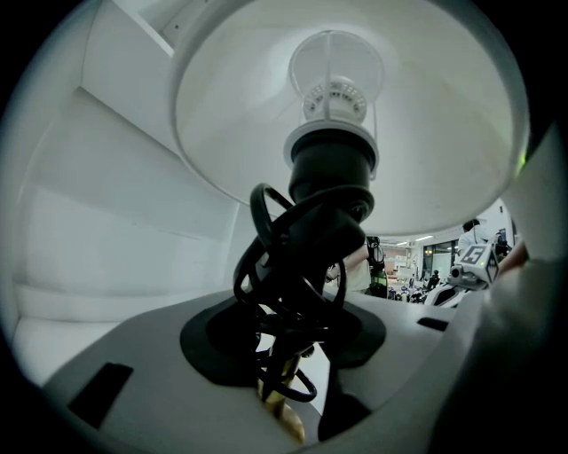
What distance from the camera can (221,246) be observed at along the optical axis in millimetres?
536

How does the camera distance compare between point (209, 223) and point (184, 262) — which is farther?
point (209, 223)

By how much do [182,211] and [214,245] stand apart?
18.7 cm

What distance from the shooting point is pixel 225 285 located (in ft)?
1.74

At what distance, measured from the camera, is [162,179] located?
0.975 feet

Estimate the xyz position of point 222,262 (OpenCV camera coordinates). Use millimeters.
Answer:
(-266, 160, 538)

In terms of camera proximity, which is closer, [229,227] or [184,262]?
[184,262]

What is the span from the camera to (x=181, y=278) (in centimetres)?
35.9

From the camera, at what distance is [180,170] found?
1.136ft

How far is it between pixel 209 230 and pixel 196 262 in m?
0.12

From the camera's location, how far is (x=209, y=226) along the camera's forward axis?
0.48 metres

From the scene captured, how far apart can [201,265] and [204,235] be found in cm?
11.3

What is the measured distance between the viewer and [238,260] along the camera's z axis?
54.4cm

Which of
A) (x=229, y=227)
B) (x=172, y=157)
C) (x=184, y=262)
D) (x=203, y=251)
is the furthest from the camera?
(x=229, y=227)

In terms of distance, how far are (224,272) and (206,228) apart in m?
0.22

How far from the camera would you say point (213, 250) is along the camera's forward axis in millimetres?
496

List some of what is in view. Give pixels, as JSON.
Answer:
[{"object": "shade", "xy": [426, 133]}]

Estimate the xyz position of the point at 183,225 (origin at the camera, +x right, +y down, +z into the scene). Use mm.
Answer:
(-325, 2, 373)
